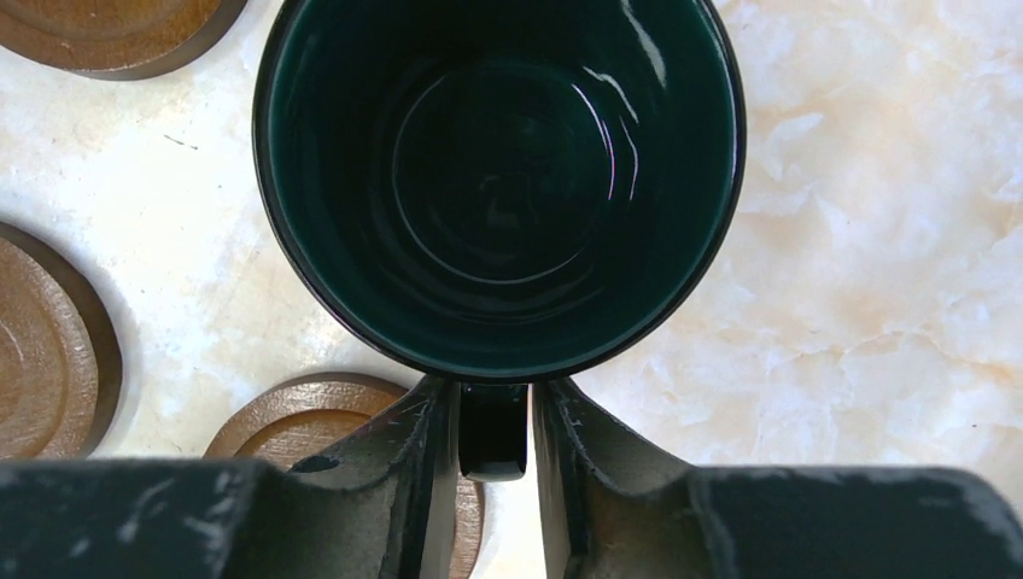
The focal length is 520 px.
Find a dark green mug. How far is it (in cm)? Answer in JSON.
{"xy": [502, 138], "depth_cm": 14.8}
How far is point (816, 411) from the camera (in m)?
0.20
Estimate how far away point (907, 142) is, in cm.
18.3
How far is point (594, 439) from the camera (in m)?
0.09
